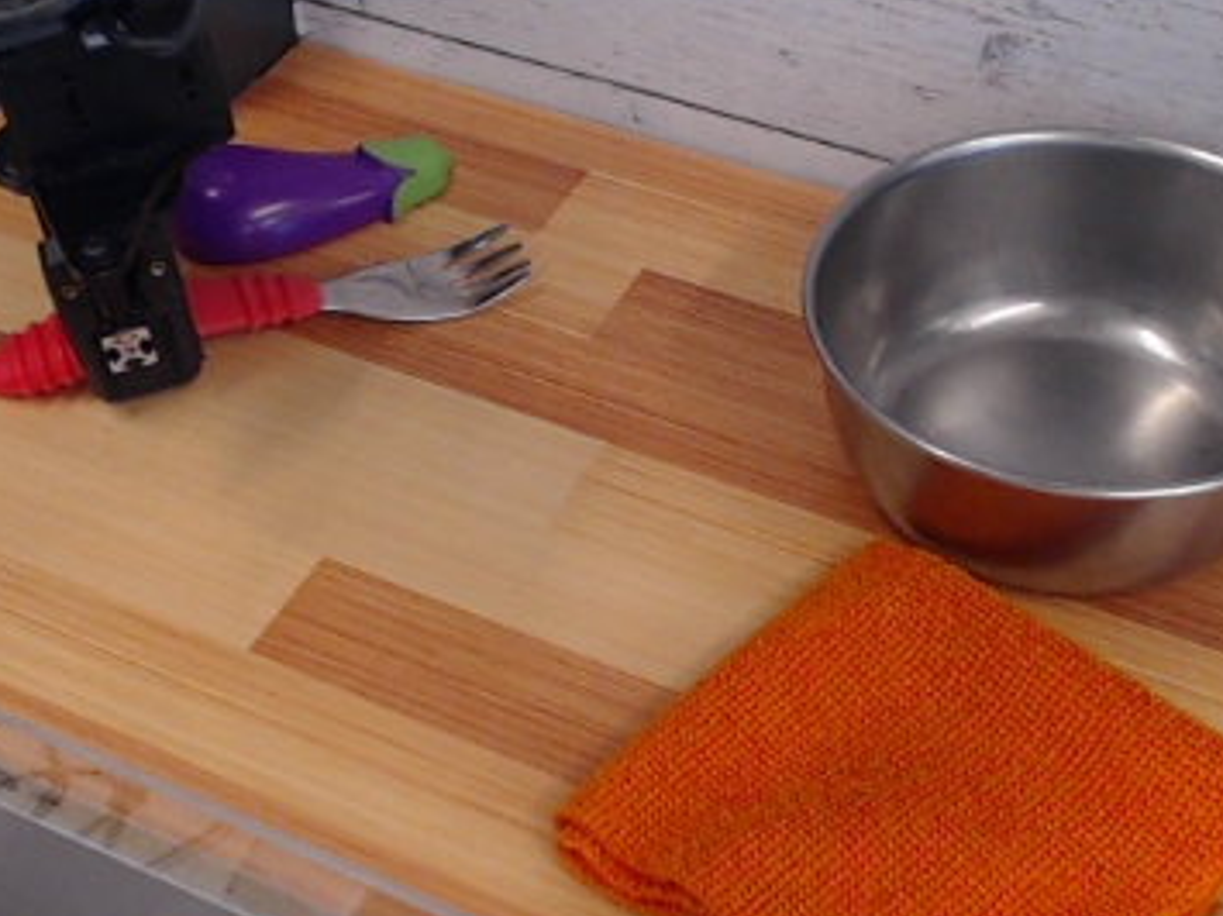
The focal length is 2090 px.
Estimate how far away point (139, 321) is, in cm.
45.0
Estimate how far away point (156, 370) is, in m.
0.497
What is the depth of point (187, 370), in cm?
49.4
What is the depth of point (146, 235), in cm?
46.4
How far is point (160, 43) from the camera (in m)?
0.443
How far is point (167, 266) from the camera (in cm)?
46.6
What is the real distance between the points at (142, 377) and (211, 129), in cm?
6.8
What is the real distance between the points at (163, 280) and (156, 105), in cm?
4.0
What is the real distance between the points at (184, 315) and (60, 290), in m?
0.030
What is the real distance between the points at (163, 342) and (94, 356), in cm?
1.6
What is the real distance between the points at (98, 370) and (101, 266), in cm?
5.3
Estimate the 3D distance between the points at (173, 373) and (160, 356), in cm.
0.7
